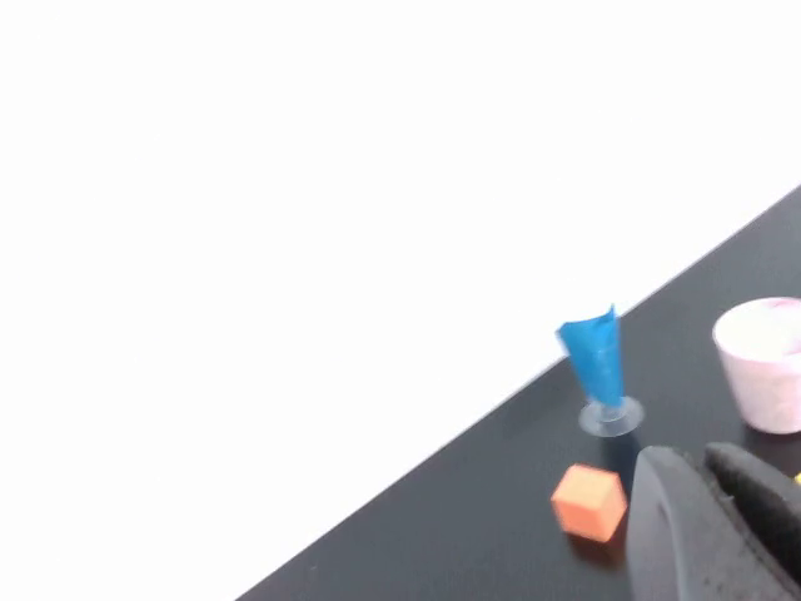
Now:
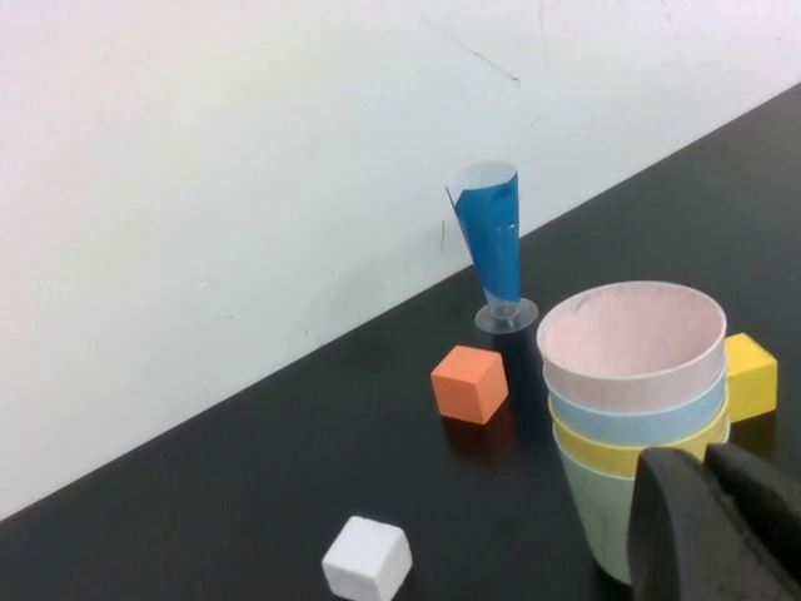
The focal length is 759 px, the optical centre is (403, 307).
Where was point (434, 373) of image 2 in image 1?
[554, 498]
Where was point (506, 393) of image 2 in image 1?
[624, 509]
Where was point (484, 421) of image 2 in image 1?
[607, 539]
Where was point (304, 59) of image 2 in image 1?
[408, 209]
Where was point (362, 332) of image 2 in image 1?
[473, 429]
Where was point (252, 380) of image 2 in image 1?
[379, 486]
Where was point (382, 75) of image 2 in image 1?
[477, 206]
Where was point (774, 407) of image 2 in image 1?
out of view
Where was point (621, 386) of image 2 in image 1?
out of view
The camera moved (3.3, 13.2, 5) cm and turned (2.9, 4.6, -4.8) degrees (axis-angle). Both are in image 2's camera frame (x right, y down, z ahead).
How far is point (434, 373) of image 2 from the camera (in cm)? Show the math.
In image 1: (554, 498)
Lens distortion: small
Corrected for the turn = (554, 498) rotated by (-2.9, -4.6, 4.8) degrees = (475, 546)
Shift in y = 546 - 373 = 173 px
Pixels from centre = 546 - 307 = 239 px
Depth = (focal length * move down - pixels from centre * move ahead) / shift = (759 * 13.2 - 239 * 5) / 173 = (10018.8 - 1195) / 173 = 8823.8 / 173 = 51.0 cm
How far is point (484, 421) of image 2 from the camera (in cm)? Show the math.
In image 1: (607, 539)
Lens distortion: small
Corrected for the turn = (607, 539) rotated by (-2.9, -4.6, 4.8) degrees = (524, 591)
Shift in y = 591 - 421 = 170 px
Pixels from centre = 591 - 307 = 284 px
Depth = (focal length * move down - pixels from centre * move ahead) / shift = (759 * 13.2 - 284 * 5) / 170 = (10018.8 - 1420) / 170 = 8598.8 / 170 = 50.6 cm
